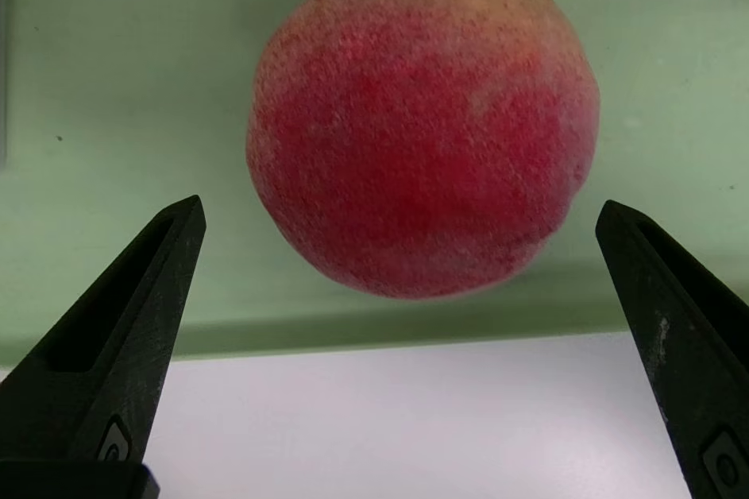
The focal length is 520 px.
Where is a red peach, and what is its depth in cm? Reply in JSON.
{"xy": [421, 121], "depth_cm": 7.9}
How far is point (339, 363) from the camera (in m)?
0.205
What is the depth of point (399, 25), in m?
0.082
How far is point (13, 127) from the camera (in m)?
0.160
